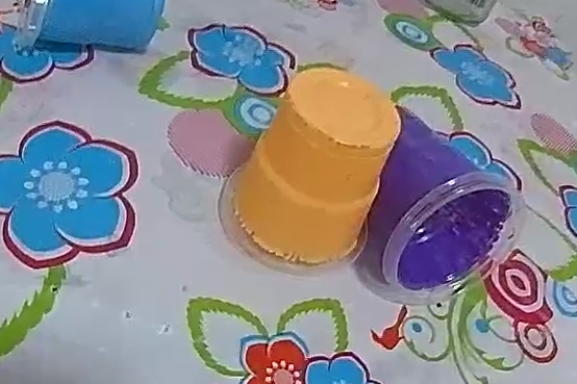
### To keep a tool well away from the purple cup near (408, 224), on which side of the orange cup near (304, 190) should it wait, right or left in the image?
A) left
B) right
A

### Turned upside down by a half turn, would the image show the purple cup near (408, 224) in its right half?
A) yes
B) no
B

